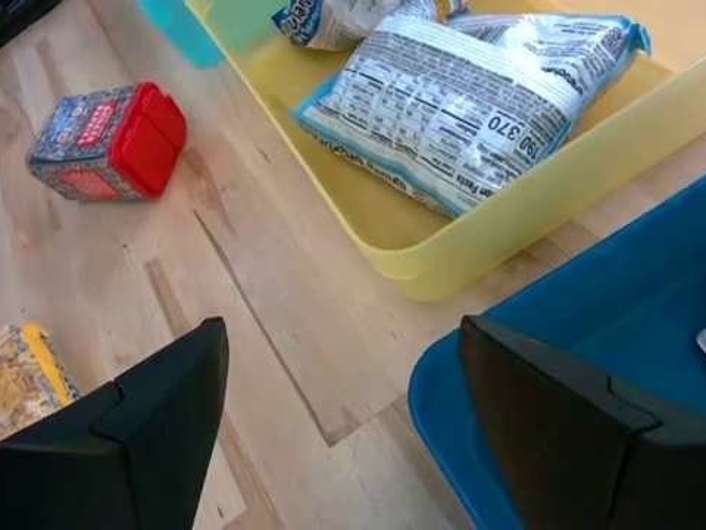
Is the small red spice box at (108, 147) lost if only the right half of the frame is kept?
yes

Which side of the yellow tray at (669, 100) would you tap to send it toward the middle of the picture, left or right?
right

